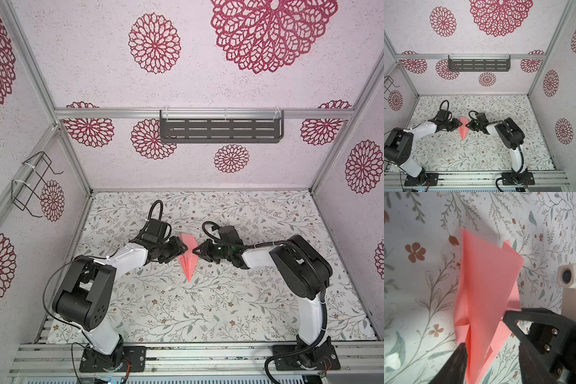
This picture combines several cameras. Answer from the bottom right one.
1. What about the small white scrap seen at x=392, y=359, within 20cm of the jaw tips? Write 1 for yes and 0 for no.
1
